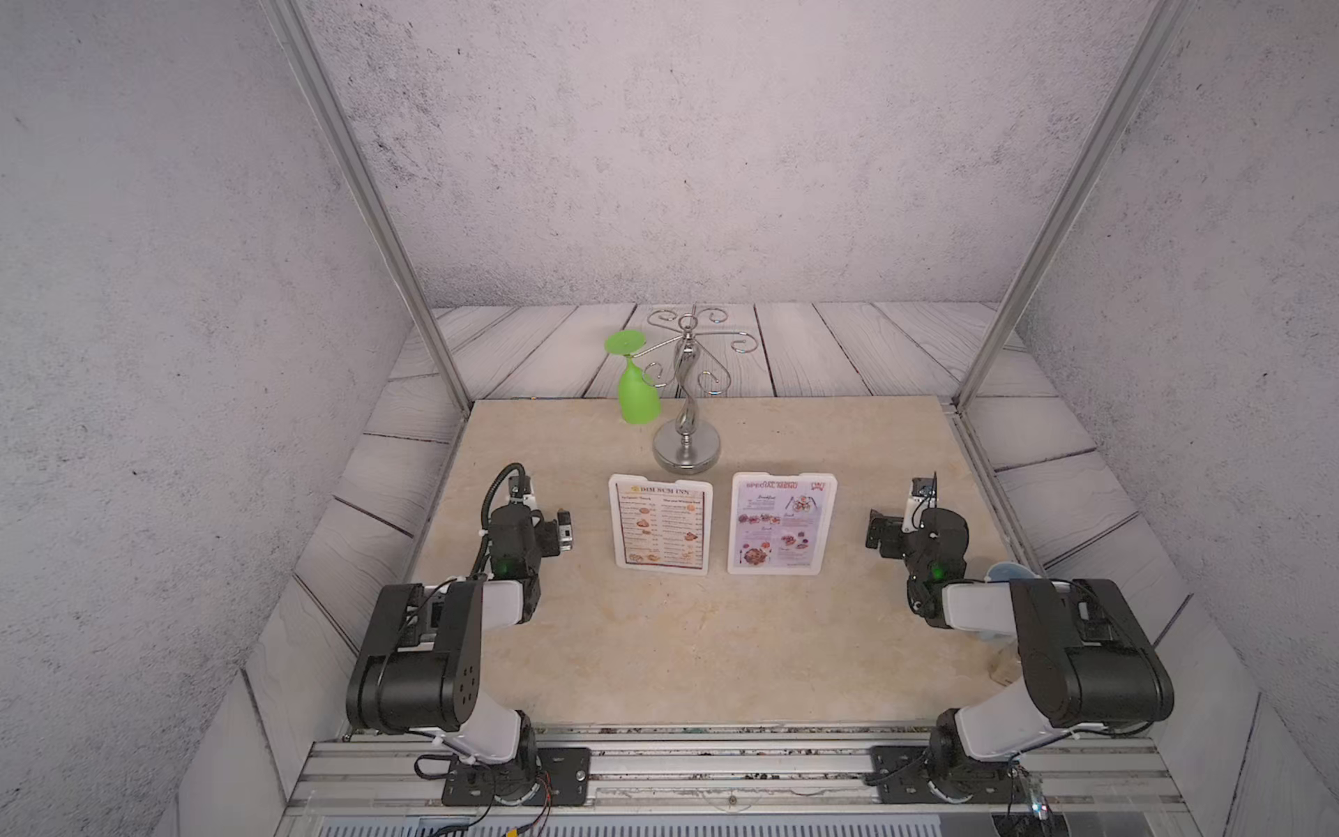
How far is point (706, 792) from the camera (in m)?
0.737
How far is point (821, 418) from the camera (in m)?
1.214
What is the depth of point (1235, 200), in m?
0.647
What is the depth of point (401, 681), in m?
0.452
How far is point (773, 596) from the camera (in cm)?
92.8
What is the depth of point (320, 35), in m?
0.739
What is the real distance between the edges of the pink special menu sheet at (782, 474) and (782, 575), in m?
0.207
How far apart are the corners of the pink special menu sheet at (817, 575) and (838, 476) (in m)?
0.210
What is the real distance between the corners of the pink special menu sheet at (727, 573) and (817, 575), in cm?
16.2
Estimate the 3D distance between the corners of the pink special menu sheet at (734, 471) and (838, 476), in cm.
16.7
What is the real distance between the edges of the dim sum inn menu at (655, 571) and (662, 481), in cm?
20.2
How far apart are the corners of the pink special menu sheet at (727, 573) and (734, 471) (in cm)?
21.1
